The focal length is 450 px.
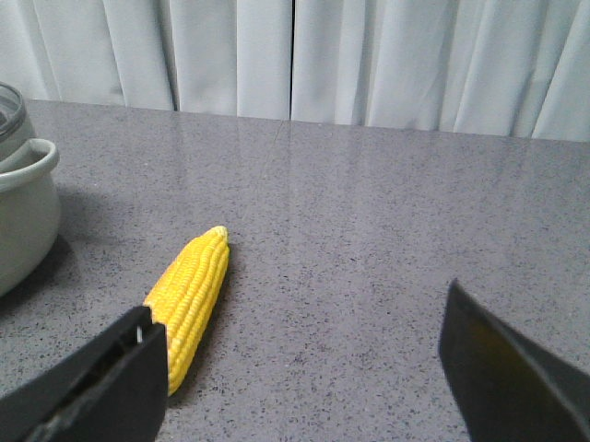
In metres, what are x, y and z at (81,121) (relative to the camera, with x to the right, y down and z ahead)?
(-0.335, -0.142, 0.727)

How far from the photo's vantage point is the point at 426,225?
509 mm

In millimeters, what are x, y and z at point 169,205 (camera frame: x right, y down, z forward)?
(-142, -5, 525)

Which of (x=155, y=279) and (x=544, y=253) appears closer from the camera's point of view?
(x=155, y=279)

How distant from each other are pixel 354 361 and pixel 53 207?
298mm

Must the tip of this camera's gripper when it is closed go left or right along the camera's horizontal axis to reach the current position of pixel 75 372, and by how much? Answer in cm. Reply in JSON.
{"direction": "left", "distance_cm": 4.2}

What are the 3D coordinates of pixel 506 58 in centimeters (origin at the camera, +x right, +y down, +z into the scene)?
(31.5, -22.3, 67.2)

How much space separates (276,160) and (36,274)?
0.328 meters

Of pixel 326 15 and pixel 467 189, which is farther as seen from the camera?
pixel 326 15

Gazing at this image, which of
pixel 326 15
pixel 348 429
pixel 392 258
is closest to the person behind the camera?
pixel 348 429

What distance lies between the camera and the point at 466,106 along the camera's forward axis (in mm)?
716

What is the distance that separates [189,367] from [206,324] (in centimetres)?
3.3

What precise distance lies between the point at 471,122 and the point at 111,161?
549 millimetres

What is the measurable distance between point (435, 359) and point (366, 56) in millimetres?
502

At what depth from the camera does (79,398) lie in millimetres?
76

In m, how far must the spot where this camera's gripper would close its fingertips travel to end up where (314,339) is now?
0.257

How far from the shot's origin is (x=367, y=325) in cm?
37.7

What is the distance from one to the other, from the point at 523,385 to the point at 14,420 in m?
0.081

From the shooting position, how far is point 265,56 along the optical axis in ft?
2.343

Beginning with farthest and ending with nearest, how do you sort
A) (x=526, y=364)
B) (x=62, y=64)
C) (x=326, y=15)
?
1. (x=62, y=64)
2. (x=326, y=15)
3. (x=526, y=364)

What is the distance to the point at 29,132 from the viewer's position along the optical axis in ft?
1.248

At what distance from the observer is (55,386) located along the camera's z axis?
7.8cm

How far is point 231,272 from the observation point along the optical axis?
0.430 meters

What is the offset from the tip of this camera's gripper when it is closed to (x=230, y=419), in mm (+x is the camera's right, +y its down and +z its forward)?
(-44, 107, 186)

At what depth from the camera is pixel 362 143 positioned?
0.693m

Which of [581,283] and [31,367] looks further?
[581,283]

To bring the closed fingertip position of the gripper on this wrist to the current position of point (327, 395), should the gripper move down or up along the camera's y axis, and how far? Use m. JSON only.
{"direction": "down", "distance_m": 0.098}
